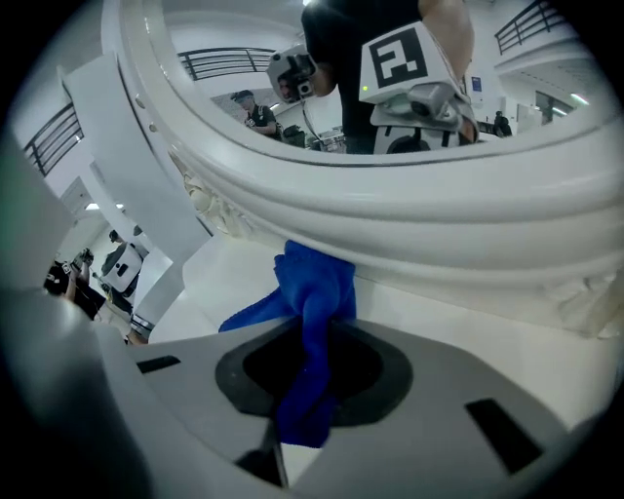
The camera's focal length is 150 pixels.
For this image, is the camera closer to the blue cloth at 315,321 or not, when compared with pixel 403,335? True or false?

False

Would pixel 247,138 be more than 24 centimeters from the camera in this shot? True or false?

False

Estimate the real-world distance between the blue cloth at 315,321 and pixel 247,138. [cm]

Just about 15.8 centimeters.

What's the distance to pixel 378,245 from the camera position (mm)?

I'd estimate 67 millimeters.

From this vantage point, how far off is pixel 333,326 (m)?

Approximately 0.089 meters.

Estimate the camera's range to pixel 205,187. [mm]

I'd estimate 173 millimeters.

